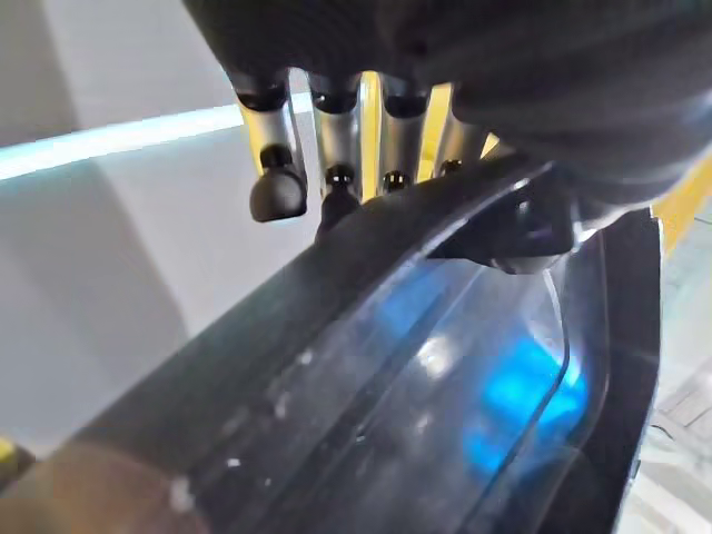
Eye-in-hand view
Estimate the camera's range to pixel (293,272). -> 78 mm
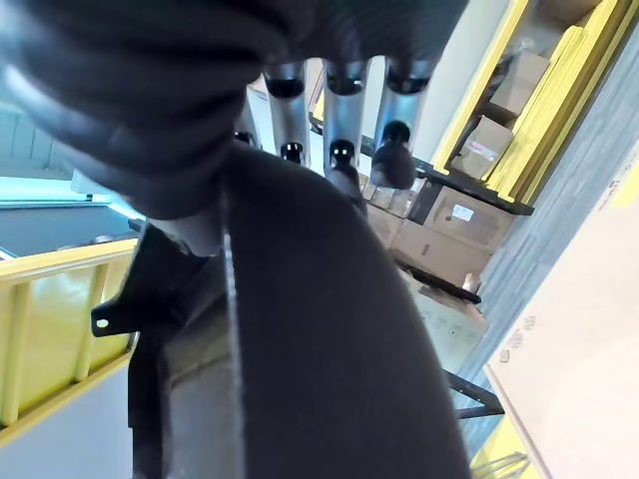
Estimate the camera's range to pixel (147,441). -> 146 mm
